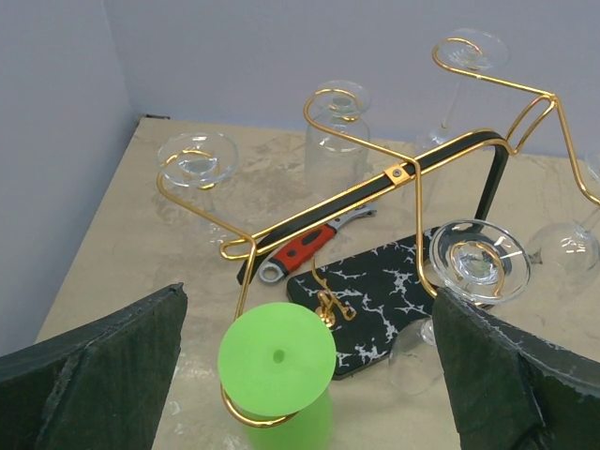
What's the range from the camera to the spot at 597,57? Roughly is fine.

62 cm.

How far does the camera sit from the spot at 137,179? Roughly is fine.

Around 64 cm.

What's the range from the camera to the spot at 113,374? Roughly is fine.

It's about 10 cm away.

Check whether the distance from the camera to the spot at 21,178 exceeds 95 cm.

Nope

